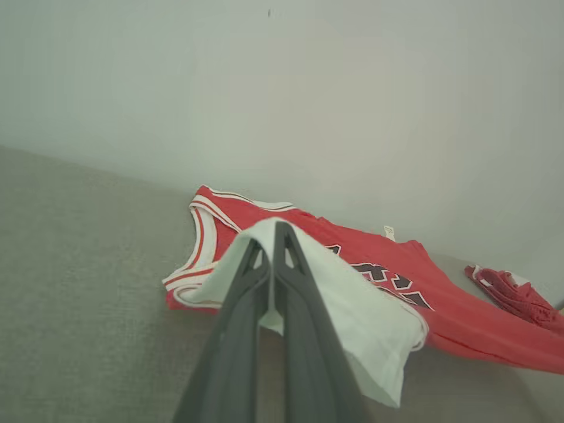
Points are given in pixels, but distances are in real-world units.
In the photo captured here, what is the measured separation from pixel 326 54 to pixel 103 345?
1.652ft

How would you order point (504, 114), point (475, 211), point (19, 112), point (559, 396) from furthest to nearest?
point (475, 211) → point (504, 114) → point (19, 112) → point (559, 396)

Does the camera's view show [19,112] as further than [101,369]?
Yes

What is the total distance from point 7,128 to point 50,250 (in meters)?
0.374

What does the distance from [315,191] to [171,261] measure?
1.375 feet

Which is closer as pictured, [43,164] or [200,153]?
[43,164]

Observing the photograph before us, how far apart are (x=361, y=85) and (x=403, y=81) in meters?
0.082

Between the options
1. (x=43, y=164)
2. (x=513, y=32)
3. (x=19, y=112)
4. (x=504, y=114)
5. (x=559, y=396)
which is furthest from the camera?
(x=504, y=114)

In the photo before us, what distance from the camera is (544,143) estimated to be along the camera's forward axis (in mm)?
673

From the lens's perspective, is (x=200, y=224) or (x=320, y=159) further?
(x=320, y=159)

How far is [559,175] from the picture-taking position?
0.739 metres

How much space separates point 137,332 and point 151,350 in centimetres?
1.7

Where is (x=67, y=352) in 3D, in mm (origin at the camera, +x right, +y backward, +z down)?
(-135, -165, 89)

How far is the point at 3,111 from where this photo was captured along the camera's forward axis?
16.41 inches

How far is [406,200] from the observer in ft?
2.262

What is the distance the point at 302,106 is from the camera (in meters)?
0.523

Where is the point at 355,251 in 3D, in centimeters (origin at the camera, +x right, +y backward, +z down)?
(11.2, -43.9, 6.2)

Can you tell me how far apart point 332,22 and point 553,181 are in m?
0.729

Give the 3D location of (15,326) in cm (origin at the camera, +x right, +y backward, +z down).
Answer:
(-16.9, -16.4, 7.3)

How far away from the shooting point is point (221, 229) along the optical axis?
330 mm

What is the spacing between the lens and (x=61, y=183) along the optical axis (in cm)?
28.9

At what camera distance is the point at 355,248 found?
45.1 centimetres

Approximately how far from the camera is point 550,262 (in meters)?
0.958
